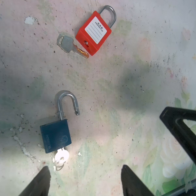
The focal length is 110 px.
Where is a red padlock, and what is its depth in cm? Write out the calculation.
Location: (93, 33)
Opposite edges: (87, 19), (107, 36)
Size in the image = sqrt((107 - 87)^2 + (36 - 19)^2) = 26 px
Real size ≈ 3.9 cm
Depth = focal length * real size / size in the image = 110 * 3.9 / 26 = 16.5 cm
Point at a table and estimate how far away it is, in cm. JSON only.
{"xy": [135, 85], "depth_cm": 22.4}
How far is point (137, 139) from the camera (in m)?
0.224
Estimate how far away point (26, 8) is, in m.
0.151
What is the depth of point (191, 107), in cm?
30.2
